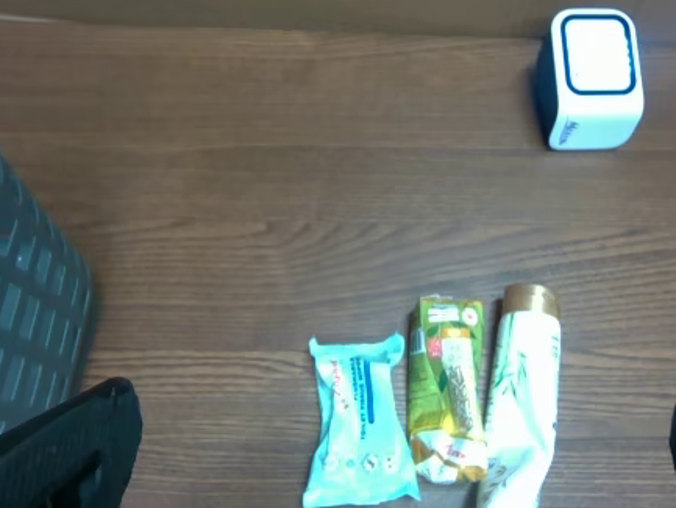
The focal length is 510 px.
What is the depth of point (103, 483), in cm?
8.5
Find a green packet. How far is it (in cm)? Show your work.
Pixel: (448, 321)
Opposite edges: (410, 390), (477, 389)
Span in the image = √((477 − 410)² + (390 − 389)²) = 67 px
True span ≈ 5.2 cm
Depth = focal length × true span / span in the image = 510 × 5.2 / 67 = 39.6 cm
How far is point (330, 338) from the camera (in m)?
0.434
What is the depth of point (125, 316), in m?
0.430
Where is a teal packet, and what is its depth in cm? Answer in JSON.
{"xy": [361, 475], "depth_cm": 36.6}
